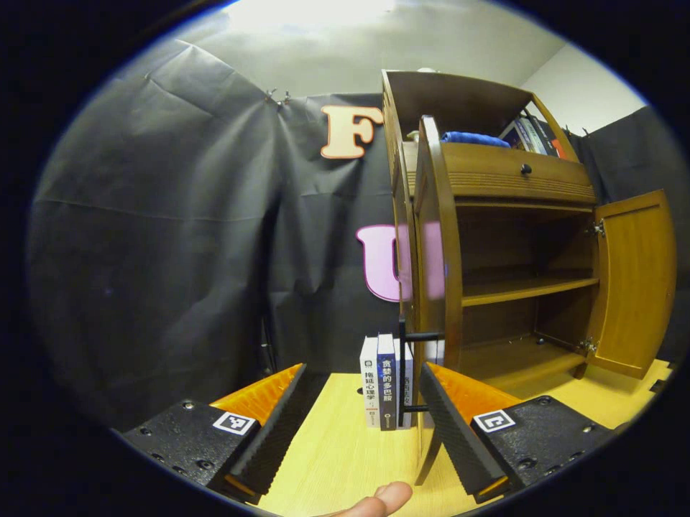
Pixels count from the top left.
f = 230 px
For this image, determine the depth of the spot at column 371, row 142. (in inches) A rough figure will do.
31 in

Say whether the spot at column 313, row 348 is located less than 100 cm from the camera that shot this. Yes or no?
yes

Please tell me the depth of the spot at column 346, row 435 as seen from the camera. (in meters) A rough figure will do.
0.38 m

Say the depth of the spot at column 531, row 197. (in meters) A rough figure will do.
0.34 m

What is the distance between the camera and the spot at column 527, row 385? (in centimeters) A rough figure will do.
33 cm

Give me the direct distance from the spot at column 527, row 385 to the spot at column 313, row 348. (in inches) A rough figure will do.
25 in

